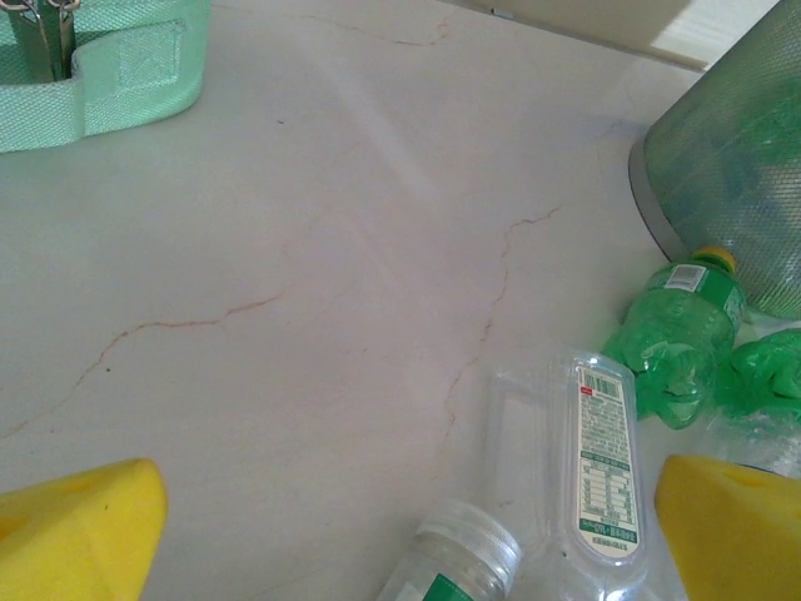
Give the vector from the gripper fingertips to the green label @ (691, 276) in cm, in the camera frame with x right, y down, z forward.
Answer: 18.0, -5.0, 21.2
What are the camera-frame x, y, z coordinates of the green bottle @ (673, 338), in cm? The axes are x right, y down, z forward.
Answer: 15.0, 2.1, 26.8
